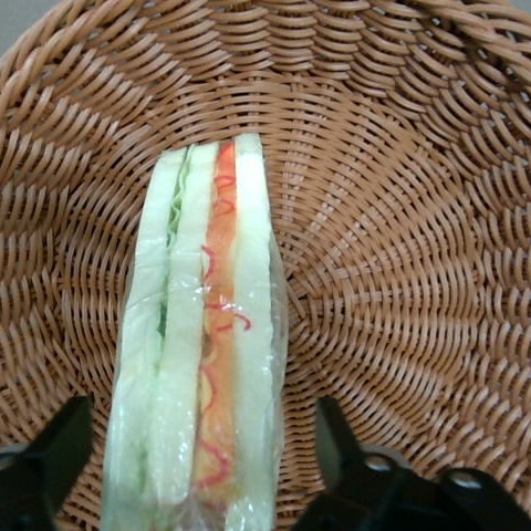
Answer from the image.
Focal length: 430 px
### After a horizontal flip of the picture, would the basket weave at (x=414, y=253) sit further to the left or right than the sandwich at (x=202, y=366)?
left

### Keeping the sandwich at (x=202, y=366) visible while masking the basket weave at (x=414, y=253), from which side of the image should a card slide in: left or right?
right

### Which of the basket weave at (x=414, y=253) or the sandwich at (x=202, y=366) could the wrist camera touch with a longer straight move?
the basket weave

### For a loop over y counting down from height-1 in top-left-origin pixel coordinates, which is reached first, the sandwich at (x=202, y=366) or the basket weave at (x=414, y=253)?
the sandwich

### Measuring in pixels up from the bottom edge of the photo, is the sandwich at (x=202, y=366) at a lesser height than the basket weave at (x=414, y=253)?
yes

